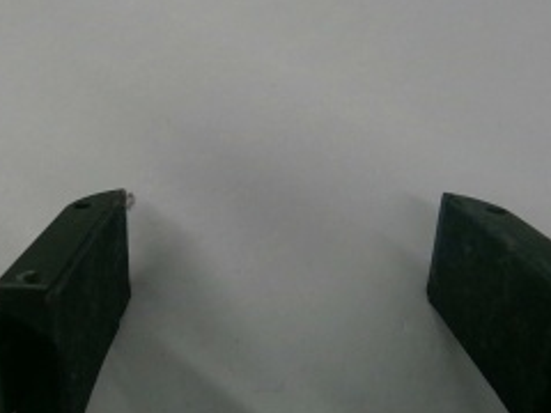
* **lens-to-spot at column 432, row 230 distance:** 117mm
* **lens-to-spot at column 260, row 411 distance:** 95mm
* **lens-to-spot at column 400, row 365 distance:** 101mm
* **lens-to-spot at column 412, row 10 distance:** 153mm
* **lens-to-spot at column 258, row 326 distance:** 102mm
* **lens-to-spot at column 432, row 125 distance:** 132mm
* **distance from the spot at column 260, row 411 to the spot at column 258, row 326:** 16mm
